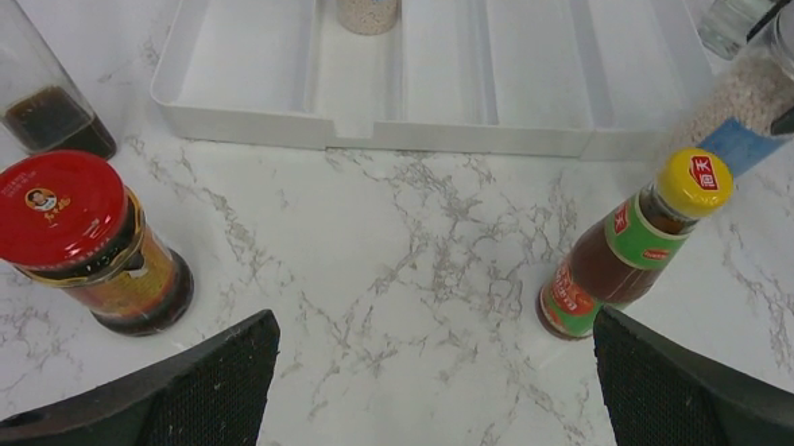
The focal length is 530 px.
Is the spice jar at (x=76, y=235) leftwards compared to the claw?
yes

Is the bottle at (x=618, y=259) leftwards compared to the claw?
no

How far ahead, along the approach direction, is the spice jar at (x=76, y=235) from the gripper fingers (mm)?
87 millimeters

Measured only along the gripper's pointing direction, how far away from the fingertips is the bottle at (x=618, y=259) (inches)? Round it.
4 inches

